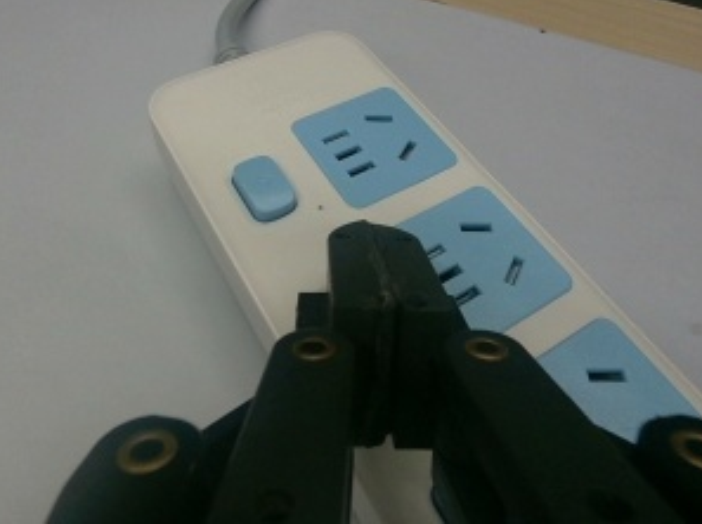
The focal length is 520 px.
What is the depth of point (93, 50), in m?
0.200
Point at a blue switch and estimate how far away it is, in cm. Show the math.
Location: (263, 187)
Opposite edges: (241, 199), (285, 177)
Span in pixels = √((285 − 241)² + (199 − 177)²) = 49 px
Real span ≈ 1.2 cm
Depth = focal length × real span / span in pixels = 520 × 1.2 / 49 = 12.7 cm
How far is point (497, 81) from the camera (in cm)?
20.0
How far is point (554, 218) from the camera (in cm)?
16.4
